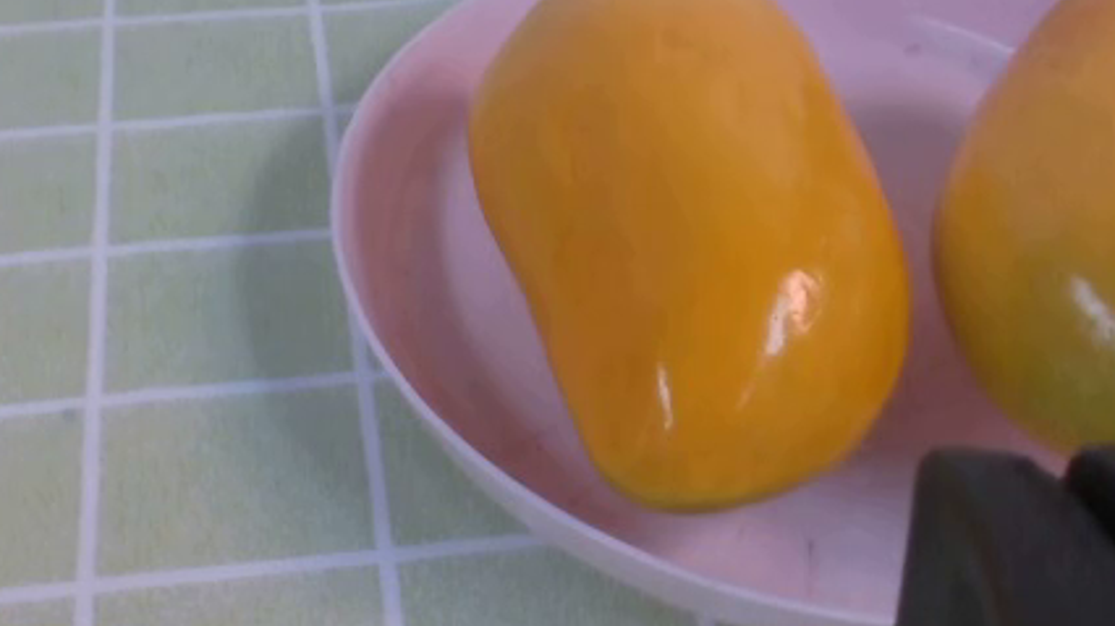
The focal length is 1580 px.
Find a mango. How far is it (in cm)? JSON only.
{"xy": [689, 221], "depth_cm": 23.4}
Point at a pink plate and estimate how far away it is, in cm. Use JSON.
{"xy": [909, 24], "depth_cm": 35.7}
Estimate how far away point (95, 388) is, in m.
0.286
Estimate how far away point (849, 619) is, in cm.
22.2
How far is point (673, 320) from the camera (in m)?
0.227
